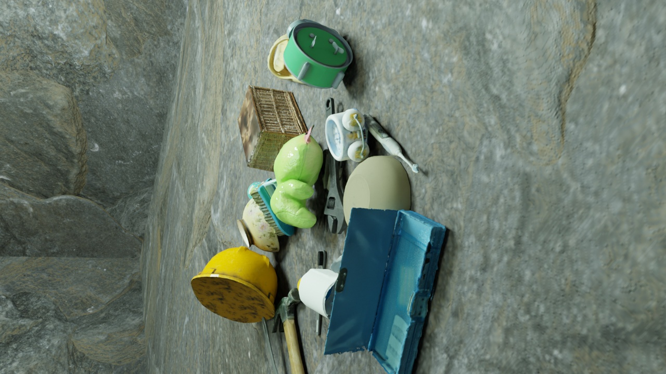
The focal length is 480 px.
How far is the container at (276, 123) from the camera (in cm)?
110.6
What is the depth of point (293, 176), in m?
0.896
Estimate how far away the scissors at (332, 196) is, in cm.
94.6
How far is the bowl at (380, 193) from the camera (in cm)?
76.7
